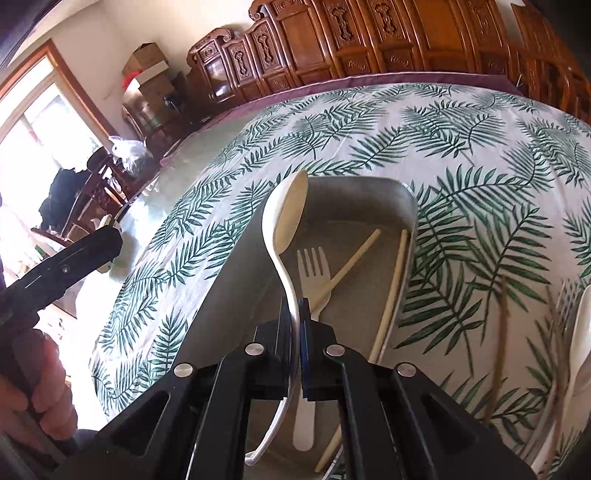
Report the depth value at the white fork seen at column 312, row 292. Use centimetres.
17
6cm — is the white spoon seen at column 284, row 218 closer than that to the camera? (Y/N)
N
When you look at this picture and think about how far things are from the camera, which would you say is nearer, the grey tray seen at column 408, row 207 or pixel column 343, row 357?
pixel column 343, row 357
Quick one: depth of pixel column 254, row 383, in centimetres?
7
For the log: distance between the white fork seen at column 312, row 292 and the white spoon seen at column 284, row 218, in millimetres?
63
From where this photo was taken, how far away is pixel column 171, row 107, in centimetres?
125
